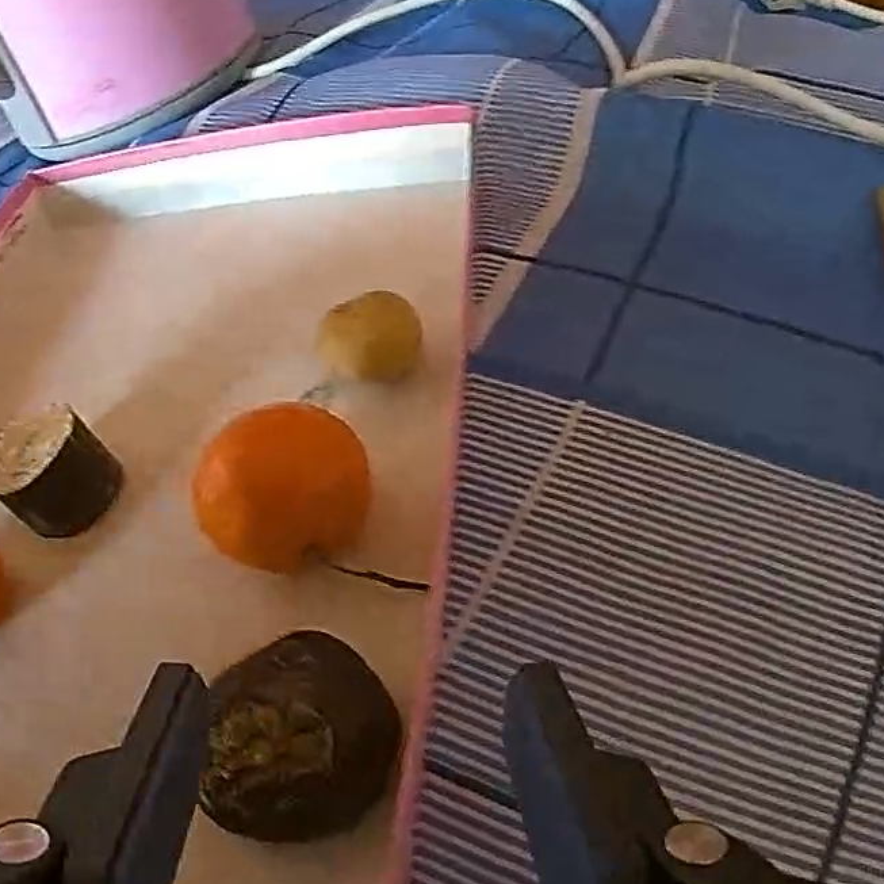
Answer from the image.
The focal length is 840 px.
If you covered the half of the photo that does show the small orange fruit @ <286, 477>, which half would stay visible, right or left?
right

If pixels are streamed from the bottom row upward, does the pale round fruit @ <368, 337> arrive before the small orange fruit @ <286, 477>?
no

